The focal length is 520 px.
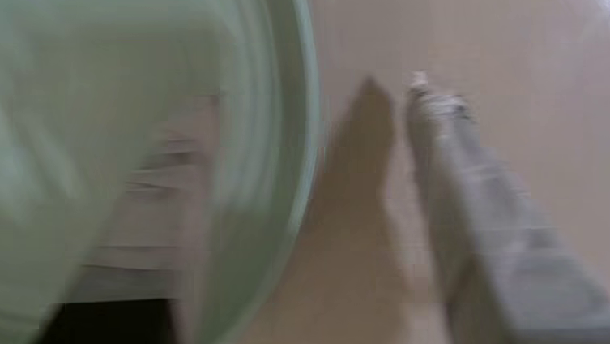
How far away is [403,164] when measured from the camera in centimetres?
15.0

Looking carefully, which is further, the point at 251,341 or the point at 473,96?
the point at 251,341

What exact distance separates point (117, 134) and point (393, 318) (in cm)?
10.0

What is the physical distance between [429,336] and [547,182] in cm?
5.5

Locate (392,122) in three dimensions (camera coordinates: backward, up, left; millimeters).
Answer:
(-147, 14, -24)

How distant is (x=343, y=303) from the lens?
16.3 cm

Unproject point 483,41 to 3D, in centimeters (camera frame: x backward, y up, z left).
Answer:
(-13.6, 3.4, -4.6)

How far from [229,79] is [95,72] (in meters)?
0.043

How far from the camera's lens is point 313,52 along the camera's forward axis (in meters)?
0.142

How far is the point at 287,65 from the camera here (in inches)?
5.48

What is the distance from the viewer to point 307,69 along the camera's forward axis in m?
0.138

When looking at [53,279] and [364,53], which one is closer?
[364,53]

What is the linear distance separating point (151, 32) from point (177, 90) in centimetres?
1.8

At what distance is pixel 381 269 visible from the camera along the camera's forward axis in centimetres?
15.8

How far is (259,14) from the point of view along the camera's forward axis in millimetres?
138

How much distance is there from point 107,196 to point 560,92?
133 mm

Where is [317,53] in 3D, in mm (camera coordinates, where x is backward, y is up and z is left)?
(-142, 32, -3)

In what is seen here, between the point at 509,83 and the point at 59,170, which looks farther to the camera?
the point at 59,170

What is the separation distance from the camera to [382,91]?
14.4 centimetres

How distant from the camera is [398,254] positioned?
15.6 centimetres
